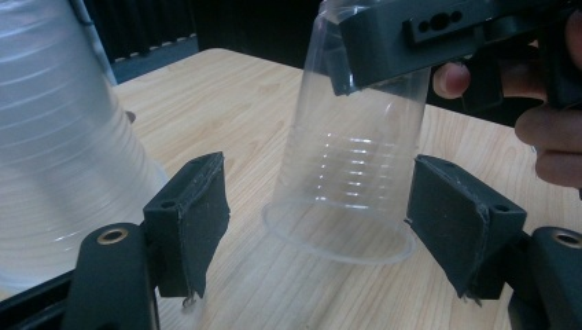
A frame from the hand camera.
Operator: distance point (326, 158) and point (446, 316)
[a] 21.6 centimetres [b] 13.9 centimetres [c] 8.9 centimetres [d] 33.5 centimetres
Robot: b
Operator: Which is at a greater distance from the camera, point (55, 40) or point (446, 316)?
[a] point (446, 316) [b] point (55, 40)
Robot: a
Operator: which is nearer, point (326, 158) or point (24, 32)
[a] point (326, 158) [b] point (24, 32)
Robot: b
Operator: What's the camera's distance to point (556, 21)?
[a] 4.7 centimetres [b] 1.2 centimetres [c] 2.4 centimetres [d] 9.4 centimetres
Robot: d
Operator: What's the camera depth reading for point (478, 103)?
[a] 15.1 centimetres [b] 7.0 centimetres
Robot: a
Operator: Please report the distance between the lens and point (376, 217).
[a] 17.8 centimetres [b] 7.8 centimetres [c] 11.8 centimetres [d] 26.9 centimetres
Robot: c
